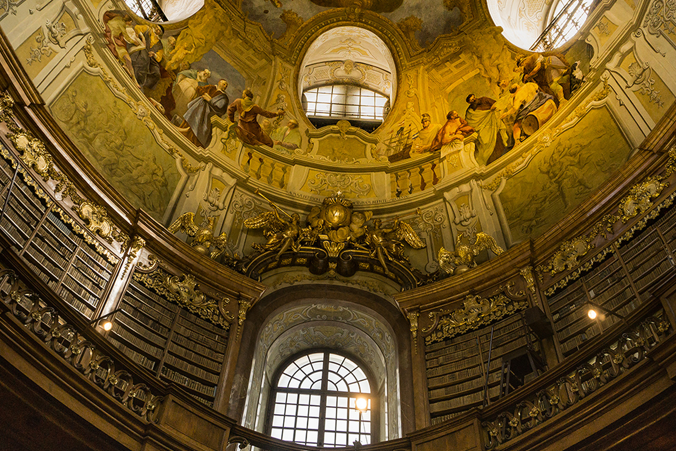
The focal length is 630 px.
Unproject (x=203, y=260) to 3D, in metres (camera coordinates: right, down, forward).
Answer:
(-2.56, 0.66, 12.06)

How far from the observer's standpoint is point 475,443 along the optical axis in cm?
861

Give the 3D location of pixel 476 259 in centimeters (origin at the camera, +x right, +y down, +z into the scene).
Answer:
(280, 68, 1283)

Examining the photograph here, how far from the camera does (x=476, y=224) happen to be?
13.6 meters

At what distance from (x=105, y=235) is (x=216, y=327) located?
8.35 feet

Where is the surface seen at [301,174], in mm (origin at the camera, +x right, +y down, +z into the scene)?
(-894, -1252, 15663)

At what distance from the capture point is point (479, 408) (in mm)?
8953

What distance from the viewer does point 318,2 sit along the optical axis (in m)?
17.7

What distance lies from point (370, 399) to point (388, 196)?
196 inches

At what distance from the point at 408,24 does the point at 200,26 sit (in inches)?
226

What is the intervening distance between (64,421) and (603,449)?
623 cm

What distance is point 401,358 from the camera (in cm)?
1181

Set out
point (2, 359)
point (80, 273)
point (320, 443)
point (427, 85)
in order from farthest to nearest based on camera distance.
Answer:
point (427, 85)
point (320, 443)
point (80, 273)
point (2, 359)

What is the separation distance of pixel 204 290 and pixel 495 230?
19.7 feet

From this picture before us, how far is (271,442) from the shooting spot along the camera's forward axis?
376 inches

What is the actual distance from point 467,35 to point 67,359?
13.0 m

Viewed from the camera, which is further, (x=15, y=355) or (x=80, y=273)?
(x=80, y=273)

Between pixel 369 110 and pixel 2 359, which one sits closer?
pixel 2 359

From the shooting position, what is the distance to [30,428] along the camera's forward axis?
291 inches

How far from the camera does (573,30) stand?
1432 centimetres

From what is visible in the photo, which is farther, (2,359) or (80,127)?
(80,127)

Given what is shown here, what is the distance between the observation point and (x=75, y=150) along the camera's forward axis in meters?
10.6

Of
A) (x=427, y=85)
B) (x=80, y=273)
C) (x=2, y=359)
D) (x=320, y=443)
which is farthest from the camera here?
(x=427, y=85)
